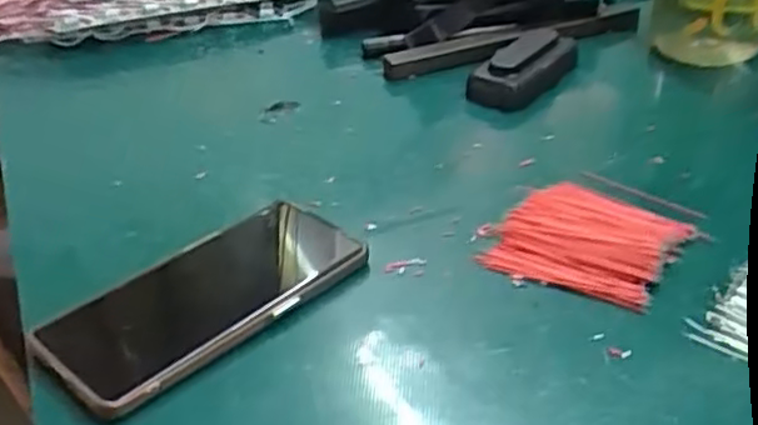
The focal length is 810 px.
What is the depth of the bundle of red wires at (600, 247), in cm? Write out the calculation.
Edges: (477, 258), (696, 231)
Actual size ≈ 12.0 cm
Size in the image = sqrt((696 - 477)^2 + (258 - 231)^2) = 221 px
Distance = focal length * actual size / size in the image = 810 * 12.0 / 221 = 44.0 cm
